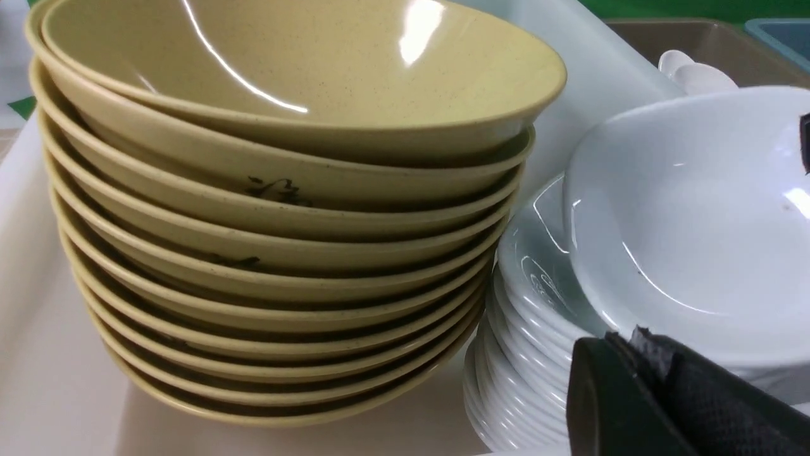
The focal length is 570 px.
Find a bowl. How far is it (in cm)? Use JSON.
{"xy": [423, 81], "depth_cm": 33.8}
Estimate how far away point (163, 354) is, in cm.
22.9
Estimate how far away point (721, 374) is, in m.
0.10
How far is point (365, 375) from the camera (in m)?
0.25
